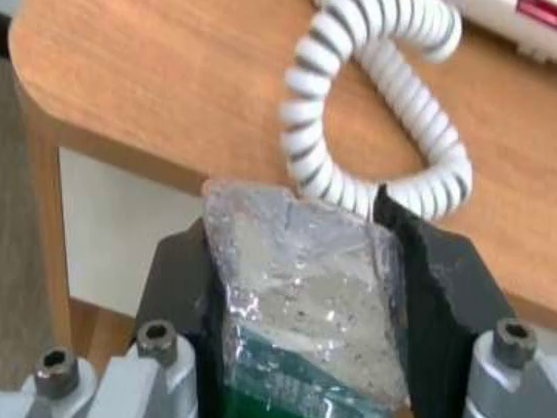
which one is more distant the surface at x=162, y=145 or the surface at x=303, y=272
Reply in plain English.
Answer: Farther: the surface at x=162, y=145
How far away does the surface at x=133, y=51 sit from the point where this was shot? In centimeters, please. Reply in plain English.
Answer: Looks like 18.3 centimetres.
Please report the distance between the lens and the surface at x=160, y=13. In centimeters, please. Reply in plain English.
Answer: I'd say 19.4 centimetres.
